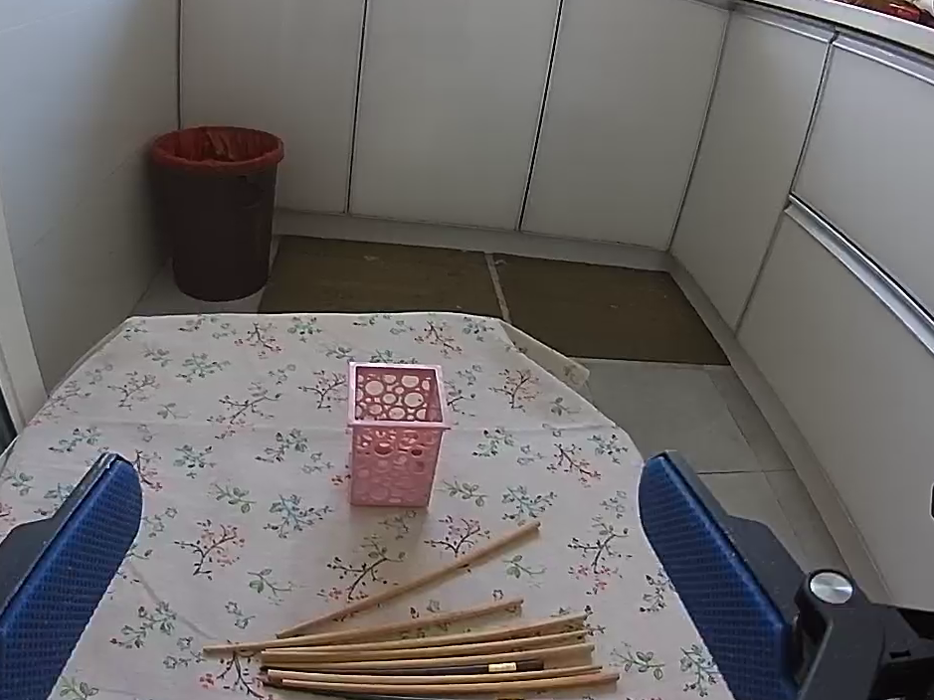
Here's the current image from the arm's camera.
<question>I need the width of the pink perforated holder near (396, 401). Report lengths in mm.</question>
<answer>~70 mm</answer>
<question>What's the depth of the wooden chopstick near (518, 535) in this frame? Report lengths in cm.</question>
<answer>~48 cm</answer>
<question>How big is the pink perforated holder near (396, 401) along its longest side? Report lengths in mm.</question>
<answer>~121 mm</answer>
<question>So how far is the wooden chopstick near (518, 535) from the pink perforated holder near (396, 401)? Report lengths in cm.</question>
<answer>~16 cm</answer>
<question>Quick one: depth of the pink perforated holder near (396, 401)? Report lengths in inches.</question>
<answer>~21 in</answer>
